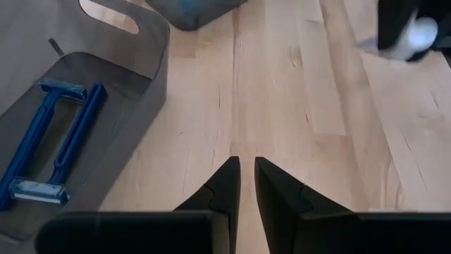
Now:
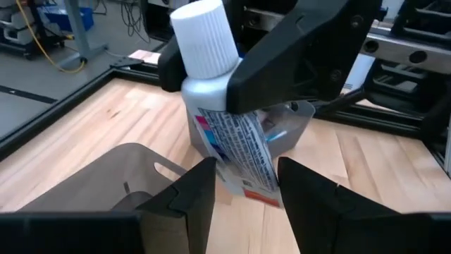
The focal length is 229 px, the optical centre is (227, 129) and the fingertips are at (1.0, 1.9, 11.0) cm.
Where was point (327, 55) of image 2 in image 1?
out of view
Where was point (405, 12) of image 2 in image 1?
out of view
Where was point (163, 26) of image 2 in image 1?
out of view
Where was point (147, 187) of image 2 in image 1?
[88, 45]
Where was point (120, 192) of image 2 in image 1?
[48, 55]
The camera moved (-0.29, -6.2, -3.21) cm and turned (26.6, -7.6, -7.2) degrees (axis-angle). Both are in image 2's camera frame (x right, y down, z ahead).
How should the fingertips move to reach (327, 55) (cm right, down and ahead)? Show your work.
Match in image 1: out of view, so can't triangulate
Depth ≈ 10.7 cm
Right of the camera = (x − centre x) × depth / focal length = (327 − 227) × 10.7 / 229 = 4.7 cm
Down from the camera = (y − centre y) × depth / focal length = (55 − 129) × 10.7 / 229 = -3.5 cm
Offset = (right, down, depth) − fingertips = (4.7, -3.5, 10.7) − (1.0, 1.9, 11.0) = (3.7, -5.4, -0.3) cm
Between the fingers? no
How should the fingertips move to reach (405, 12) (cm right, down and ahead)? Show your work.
Match in image 1: out of view, so can't triangulate
Depth ≈ 10.8 cm
Right of the camera = (x − centre x) × depth / focal length = (405 − 227) × 10.8 / 229 = 8.4 cm
Down from the camera = (y − centre y) × depth / focal length = (12 − 129) × 10.8 / 229 = -5.5 cm
Offset = (right, down, depth) − fingertips = (8.4, -5.5, 10.8) − (1.0, 1.9, 11.0) = (7.4, -7.4, -0.2) cm
Between the fingers? no
